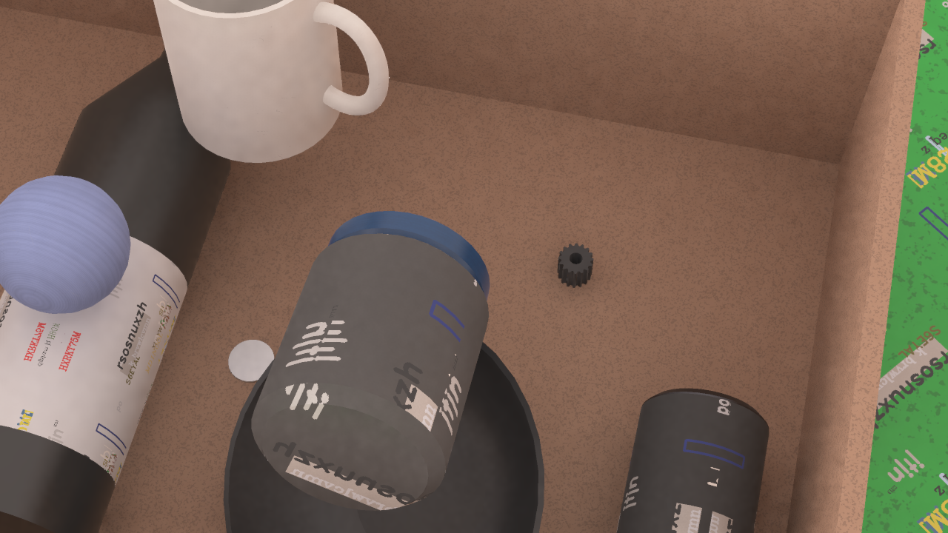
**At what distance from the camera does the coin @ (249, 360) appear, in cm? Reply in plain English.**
It's 84.6 cm away.

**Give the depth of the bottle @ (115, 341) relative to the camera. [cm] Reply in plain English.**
Roughly 77.0 cm.

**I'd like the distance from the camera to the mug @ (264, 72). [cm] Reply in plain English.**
75.3 cm, roughly.

